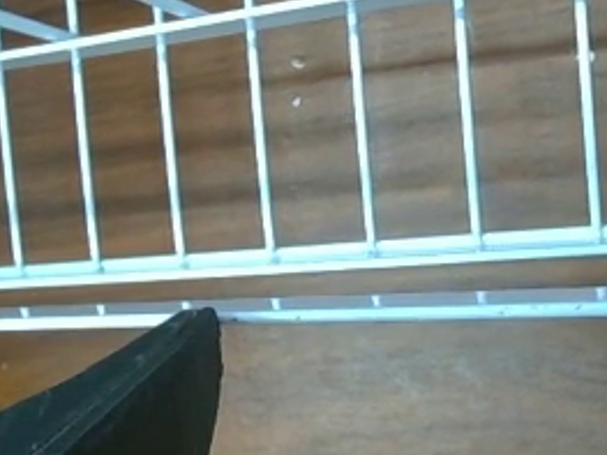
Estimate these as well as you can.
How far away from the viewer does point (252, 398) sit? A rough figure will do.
28cm.
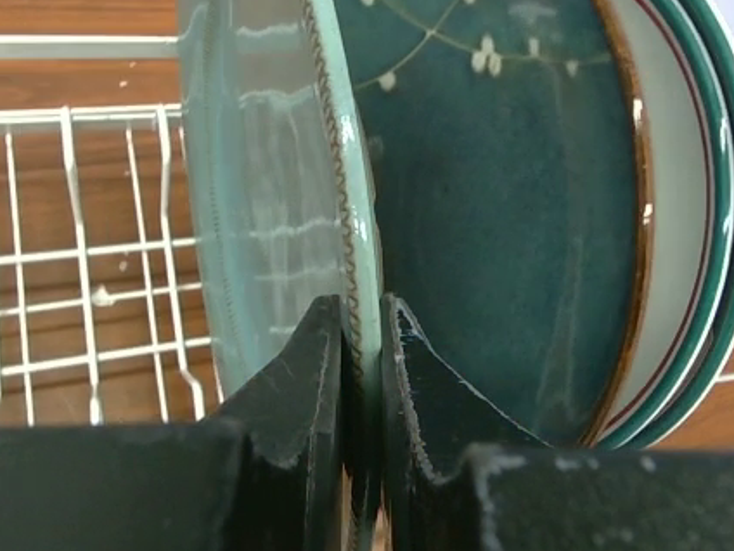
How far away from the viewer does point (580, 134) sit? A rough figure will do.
15cm.
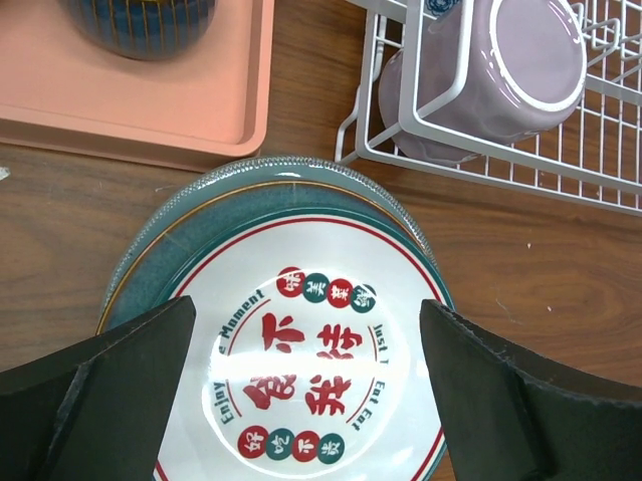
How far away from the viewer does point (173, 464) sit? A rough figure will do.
19cm.
